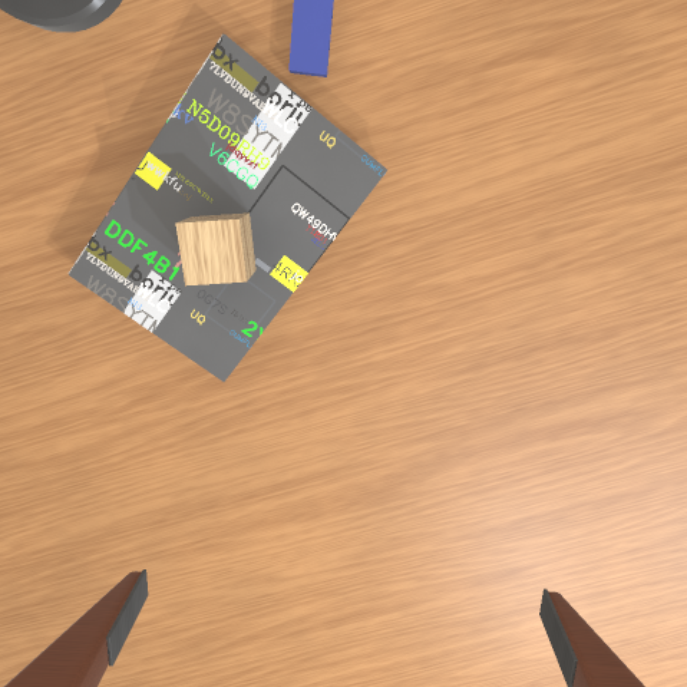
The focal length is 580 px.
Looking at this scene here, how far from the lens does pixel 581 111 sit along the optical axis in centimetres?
34.7

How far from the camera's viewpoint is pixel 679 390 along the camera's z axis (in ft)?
1.323

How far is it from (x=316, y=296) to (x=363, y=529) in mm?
184

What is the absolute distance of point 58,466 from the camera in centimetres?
42.4

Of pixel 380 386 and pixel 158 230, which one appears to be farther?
pixel 380 386

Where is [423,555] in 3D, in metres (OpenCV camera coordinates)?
(0.062, 0.164, 0.447)

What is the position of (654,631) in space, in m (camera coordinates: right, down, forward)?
(0.253, 0.234, 0.469)

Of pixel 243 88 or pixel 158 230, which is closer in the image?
pixel 243 88

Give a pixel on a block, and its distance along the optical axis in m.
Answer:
(215, 248), 0.321 m

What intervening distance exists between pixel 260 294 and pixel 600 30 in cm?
25.3

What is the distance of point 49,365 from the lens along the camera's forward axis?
400mm

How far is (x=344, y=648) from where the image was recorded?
1.560 ft

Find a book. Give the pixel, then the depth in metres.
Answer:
(224,171), 0.342 metres

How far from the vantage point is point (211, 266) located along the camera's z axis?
12.76 inches

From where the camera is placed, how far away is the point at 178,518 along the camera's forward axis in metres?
0.437

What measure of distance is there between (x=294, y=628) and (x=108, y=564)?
0.510 ft

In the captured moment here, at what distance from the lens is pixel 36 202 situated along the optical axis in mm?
366

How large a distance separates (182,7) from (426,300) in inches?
8.87

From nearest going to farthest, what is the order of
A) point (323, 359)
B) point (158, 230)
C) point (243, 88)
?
point (243, 88) → point (158, 230) → point (323, 359)
